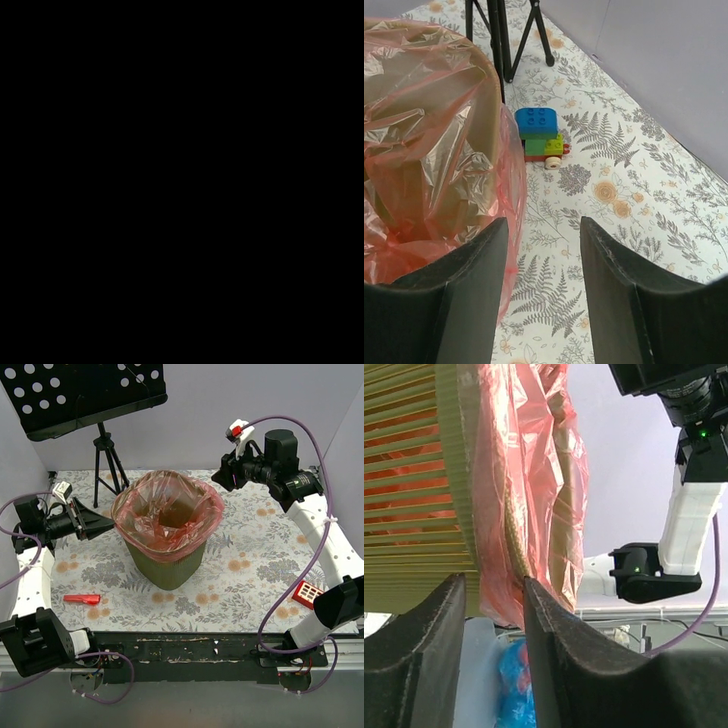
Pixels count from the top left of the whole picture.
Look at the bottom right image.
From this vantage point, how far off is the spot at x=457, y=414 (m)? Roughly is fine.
0.13 m
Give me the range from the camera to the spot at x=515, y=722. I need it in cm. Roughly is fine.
101 cm
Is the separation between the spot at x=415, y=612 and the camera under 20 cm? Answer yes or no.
yes
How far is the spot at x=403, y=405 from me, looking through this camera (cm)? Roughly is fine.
14 cm
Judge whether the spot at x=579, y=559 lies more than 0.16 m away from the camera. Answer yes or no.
yes
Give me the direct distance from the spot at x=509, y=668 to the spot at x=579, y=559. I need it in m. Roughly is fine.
0.83 m
